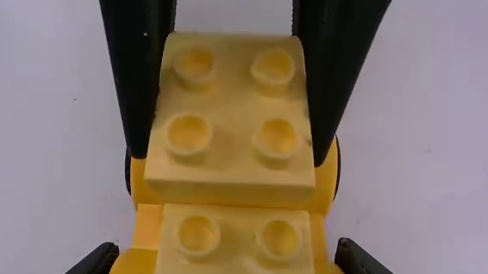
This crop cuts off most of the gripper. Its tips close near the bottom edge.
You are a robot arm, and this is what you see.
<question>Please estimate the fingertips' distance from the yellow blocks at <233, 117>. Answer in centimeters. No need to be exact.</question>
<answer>From the fingertips, the distance to the yellow blocks at <233, 117> comes to 5cm.</answer>
